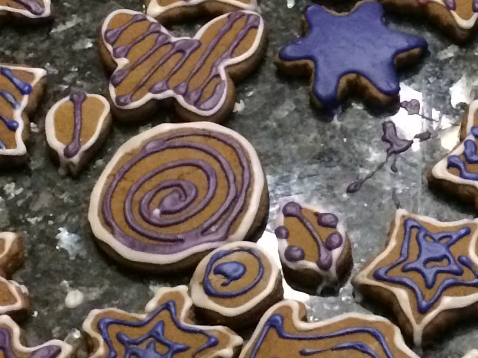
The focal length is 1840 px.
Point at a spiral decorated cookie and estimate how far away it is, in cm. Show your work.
Pixel: (177, 196)
Opposite edges: (90, 227), (260, 165)
Size in the image = sqrt((260 - 90)^2 + (227 - 165)^2) = 181 px
True size ≈ 8.1 cm
Distance from the camera = focal length * true size / size in the image = 1840 * 8.1 / 181 = 82.3 cm
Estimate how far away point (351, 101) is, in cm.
87.2
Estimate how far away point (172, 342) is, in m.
0.783
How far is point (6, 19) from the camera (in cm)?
90.2
